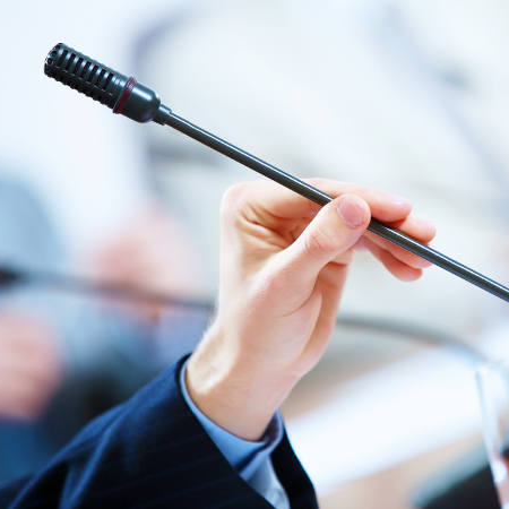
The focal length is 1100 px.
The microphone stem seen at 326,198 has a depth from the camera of 516 mm.
